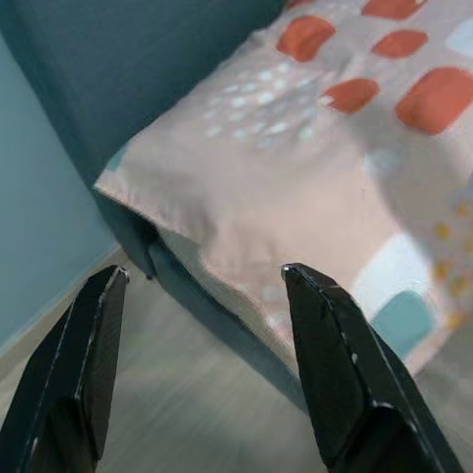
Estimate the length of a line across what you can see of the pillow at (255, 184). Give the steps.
Actual size ≈ 35.7 cm
Endpoints: (97, 184), (465, 184)
Apparent size = 465 − 97 = 368 px
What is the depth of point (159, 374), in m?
0.80
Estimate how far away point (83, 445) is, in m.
0.07
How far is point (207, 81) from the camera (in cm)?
47.6
